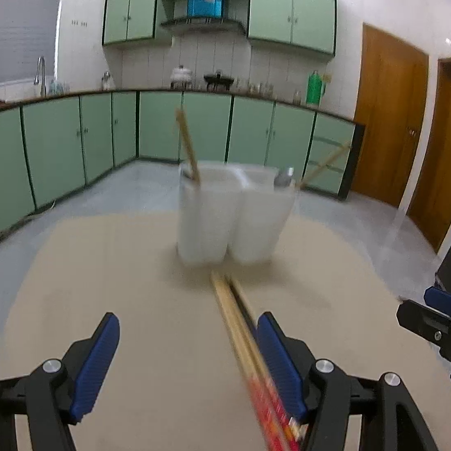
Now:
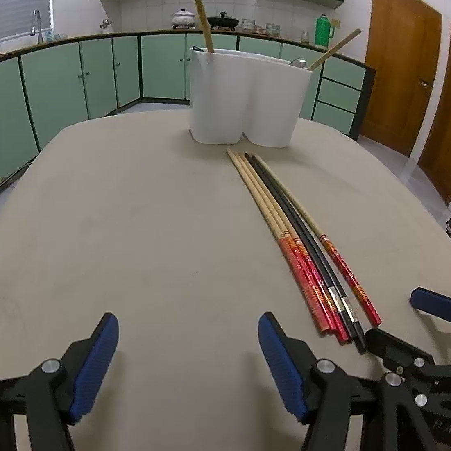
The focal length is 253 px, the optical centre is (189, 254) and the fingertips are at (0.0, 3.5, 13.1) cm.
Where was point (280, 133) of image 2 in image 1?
[262, 253]
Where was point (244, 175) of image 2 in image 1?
[223, 310]
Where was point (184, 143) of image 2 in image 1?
[171, 266]
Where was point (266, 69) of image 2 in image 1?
[251, 196]
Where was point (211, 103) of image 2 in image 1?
[197, 229]
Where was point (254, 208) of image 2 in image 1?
[228, 351]
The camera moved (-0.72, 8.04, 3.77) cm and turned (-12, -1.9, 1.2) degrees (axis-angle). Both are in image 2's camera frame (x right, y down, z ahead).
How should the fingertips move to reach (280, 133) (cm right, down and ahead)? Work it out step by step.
Same point in image 1: (262, 253)
Lens distortion: too large to triangulate
Depth ≈ 28.0 cm
Right of the camera ≈ 11.6 cm
Down from the camera ≈ -15.5 cm
From the fingertips = (right, down, depth) − fingertips = (11.6, -15.5, 28.0) − (0.0, 3.5, 13.1) = (11.6, -19.0, 14.9) cm
Between the fingers? no
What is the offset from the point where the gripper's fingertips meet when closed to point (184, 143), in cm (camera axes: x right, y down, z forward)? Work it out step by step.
Same point in image 1: (171, 266)
Lens distortion: too large to triangulate
Depth ≈ 28.9 cm
Right of the camera ≈ -0.5 cm
Down from the camera ≈ -13.7 cm
From the fingertips = (right, down, depth) − fingertips = (-0.5, -13.7, 28.9) − (0.0, 3.5, 13.1) = (-0.5, -17.2, 15.8) cm
Between the fingers? no
